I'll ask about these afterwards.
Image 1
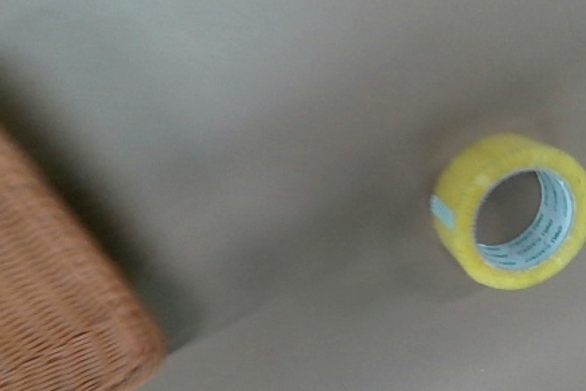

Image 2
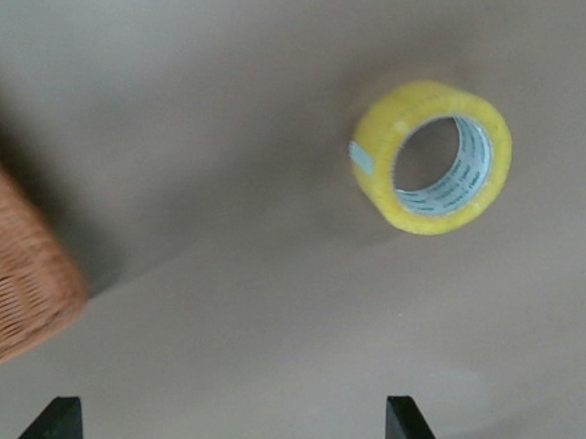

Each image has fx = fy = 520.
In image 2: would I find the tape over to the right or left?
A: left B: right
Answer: B: right
